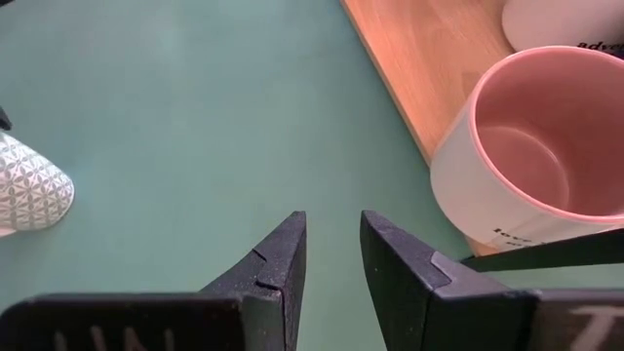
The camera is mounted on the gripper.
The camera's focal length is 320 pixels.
How much should the end effector move right or left, up or down, and forward or back to get to the wooden tray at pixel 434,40? No need to be exact. Answer: About 0.11 m right, 0.07 m up and 0.23 m forward.
How far is the pink-lined mug from the end of the gripper fingers? No need to be exact. Answer: About 0.19 m straight-line.
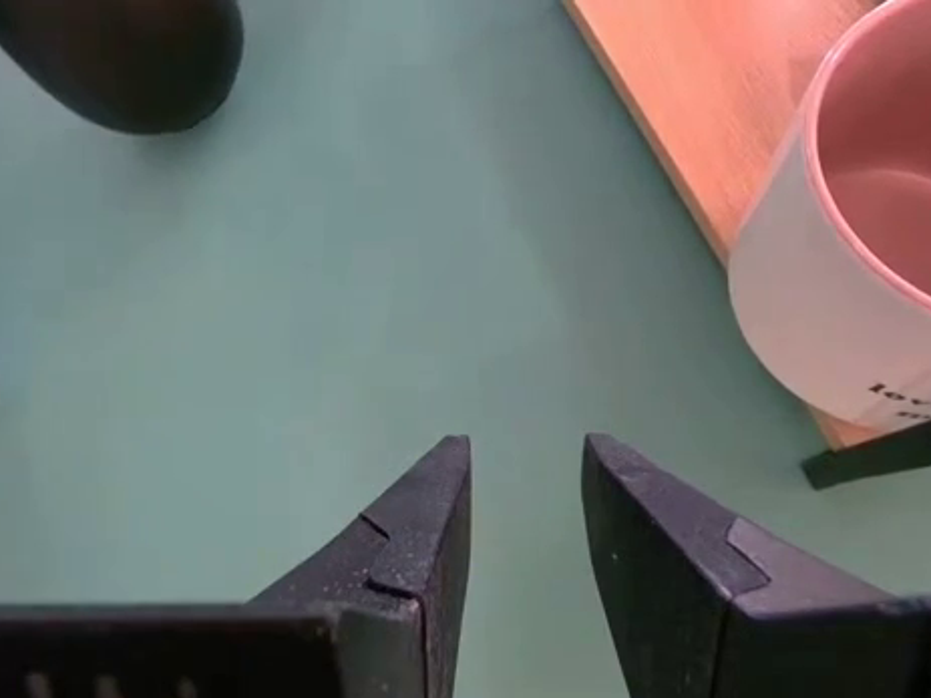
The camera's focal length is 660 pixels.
How much should the end effector move right or left, up or down, and forward or back to get to the pink-lined mug? No need to be exact. Answer: About 0.14 m right, 0.01 m up and 0.12 m forward.
How far is the wooden tray at pixel 708,61 from the end of the gripper fingers? No need to be exact. Answer: About 0.23 m straight-line.
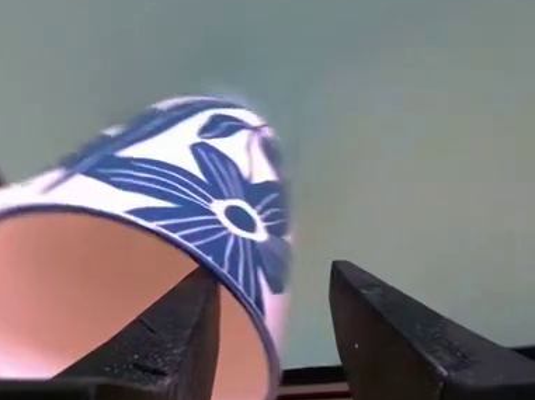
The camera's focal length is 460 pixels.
How much should the end effector move right or left, up or down, and forward or back to get to the white blue-flowered ceramic mug? No need to be exact. Answer: About 0.04 m left, 0.02 m up and 0.03 m forward.
